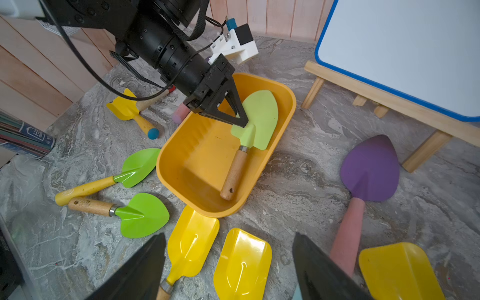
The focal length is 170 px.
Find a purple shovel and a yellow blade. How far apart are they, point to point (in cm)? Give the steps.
Purple shovel: at (370, 169), depth ≈ 25.9 cm
Yellow blade: at (195, 230), depth ≈ 26.8 cm
Gap in the image plane ≈ 28.8 cm
Depth gap = 26.8 − 25.9 = 0.9 cm
Total distance = √(gap in the image plane² + depth gap²) = √(28.8² + 0.9²) = 28.8 cm
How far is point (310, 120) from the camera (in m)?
0.334
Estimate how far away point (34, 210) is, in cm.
36.1
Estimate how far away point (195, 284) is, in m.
0.244
